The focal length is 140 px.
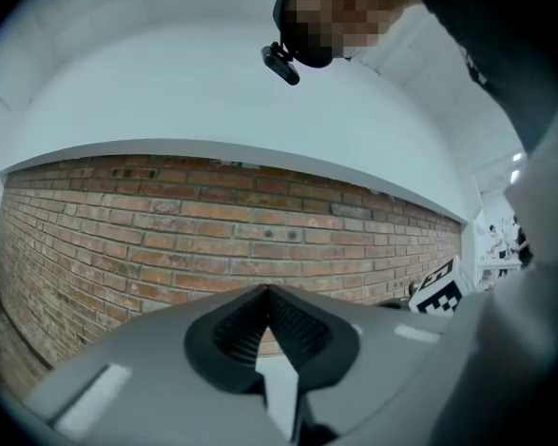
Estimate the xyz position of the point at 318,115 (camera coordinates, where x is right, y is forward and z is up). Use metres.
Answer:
(0.149, 0.437, 0.386)

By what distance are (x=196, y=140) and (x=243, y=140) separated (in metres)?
0.13

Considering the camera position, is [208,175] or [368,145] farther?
[368,145]

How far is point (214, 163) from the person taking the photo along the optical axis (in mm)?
447

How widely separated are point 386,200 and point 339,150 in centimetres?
43.8

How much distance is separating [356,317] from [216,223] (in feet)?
1.44

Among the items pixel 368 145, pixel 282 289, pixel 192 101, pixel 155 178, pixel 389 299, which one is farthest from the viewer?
pixel 389 299

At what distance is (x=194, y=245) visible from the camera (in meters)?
0.40

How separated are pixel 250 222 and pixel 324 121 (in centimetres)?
44.4

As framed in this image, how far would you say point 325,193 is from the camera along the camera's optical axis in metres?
0.55

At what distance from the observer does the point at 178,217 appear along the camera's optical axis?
395 millimetres

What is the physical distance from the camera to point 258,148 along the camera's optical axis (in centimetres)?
35.9

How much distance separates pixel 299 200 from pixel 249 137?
271mm

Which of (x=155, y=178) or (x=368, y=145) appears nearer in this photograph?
(x=155, y=178)

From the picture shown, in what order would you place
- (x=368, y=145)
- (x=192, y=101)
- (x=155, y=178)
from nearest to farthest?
(x=192, y=101) < (x=155, y=178) < (x=368, y=145)

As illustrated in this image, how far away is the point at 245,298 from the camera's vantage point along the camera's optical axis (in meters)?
0.09

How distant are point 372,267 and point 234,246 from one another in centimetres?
57.6

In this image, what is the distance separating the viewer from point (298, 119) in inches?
15.97

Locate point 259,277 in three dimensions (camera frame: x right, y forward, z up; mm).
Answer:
(-62, 435, -172)

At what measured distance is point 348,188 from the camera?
0.58m

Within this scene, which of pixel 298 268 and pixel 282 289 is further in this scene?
pixel 298 268

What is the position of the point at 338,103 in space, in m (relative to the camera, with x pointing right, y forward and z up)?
(0.270, 0.491, 0.518)

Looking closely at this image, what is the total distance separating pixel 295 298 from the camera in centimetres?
8.3
